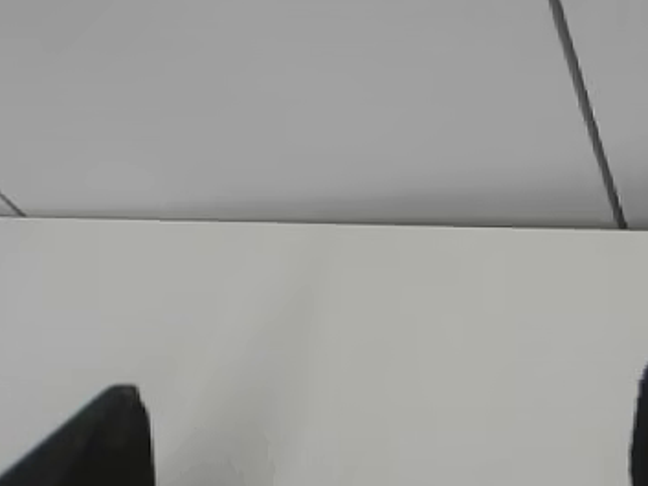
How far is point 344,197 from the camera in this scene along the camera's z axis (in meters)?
0.488

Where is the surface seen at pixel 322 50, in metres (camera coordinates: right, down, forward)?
(-0.001, -0.085, 0.398)

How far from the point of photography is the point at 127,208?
1.891ft

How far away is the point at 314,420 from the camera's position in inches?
16.06

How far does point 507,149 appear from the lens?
0.413 meters

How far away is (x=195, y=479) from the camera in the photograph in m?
0.418

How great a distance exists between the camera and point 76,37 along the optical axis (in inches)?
17.66

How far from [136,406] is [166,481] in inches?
12.91

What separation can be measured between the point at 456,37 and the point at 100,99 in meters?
0.210

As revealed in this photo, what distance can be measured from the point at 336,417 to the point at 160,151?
193 millimetres

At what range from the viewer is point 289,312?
454mm

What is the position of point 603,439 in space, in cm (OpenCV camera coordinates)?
(10.8, 7.6, 34.1)

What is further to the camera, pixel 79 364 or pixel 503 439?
pixel 79 364

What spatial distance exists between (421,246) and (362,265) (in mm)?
32

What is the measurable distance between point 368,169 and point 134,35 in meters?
0.129

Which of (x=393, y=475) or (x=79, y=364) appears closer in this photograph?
(x=393, y=475)

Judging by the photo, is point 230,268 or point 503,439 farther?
point 230,268

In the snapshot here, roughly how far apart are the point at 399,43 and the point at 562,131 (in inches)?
3.25

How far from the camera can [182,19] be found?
0.410 meters

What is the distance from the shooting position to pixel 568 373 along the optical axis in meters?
0.364

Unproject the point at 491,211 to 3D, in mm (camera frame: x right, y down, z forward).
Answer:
(86, -16, 457)
